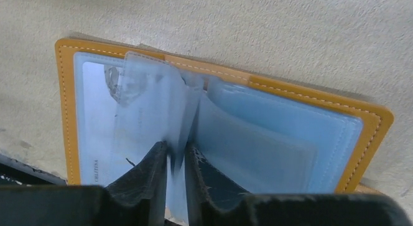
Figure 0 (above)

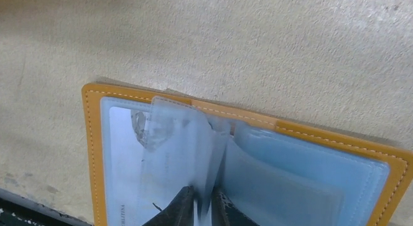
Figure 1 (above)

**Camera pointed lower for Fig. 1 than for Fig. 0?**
no

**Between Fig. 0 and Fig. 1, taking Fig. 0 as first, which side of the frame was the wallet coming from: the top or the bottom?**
the top

